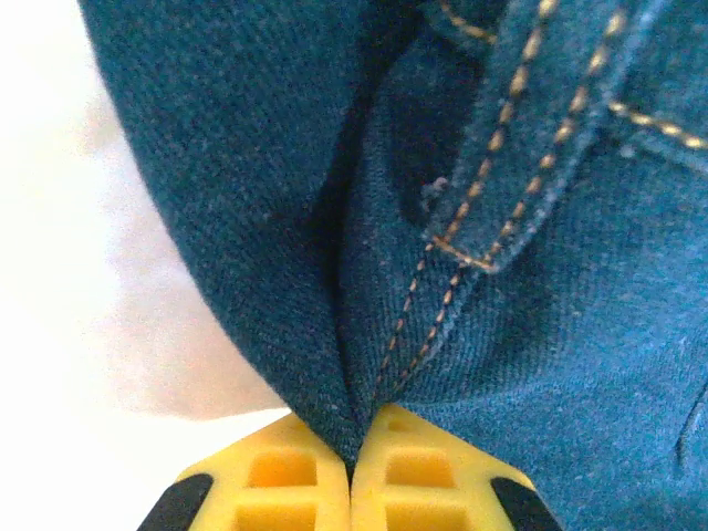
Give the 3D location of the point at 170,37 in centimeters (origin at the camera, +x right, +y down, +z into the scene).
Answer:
(-2.6, -3.5, 6.5)

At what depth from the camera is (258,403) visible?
10.0cm

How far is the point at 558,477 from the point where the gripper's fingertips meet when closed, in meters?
0.069

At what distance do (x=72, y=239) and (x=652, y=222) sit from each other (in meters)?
0.103

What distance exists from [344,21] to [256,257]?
0.041 meters

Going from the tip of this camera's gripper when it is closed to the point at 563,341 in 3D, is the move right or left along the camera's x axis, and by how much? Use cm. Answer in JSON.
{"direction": "right", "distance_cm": 3.9}

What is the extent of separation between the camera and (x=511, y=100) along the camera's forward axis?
69mm

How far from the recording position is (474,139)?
0.072 metres

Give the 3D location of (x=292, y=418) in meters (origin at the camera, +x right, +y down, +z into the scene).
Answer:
(-0.010, 0.028, 0.083)

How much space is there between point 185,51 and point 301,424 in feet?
0.214

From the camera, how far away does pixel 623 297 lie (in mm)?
78

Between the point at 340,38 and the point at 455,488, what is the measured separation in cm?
7.1

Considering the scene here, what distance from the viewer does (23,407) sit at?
0.273 feet

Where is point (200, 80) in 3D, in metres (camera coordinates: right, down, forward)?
(-0.022, -0.029, 0.067)

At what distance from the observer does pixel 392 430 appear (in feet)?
0.256

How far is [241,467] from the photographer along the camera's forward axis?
0.066 metres

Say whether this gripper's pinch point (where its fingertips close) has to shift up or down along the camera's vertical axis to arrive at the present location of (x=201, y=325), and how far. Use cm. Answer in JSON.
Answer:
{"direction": "up", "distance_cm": 2.2}

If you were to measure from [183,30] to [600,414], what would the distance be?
5.03 inches

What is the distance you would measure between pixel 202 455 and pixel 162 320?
0.034 m

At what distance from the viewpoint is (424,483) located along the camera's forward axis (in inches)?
2.86

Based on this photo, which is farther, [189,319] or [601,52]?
[189,319]

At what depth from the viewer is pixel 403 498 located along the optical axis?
2.31 inches

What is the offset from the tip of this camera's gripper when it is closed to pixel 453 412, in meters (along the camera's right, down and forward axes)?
(0.023, -0.002, 0.004)
